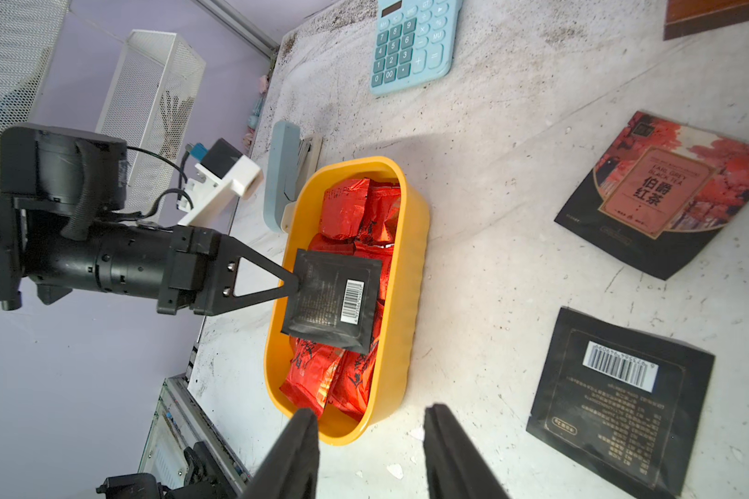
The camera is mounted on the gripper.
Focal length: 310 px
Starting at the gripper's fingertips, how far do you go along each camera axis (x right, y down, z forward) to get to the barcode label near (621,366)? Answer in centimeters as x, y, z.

(16.3, 2.2, 10.5)

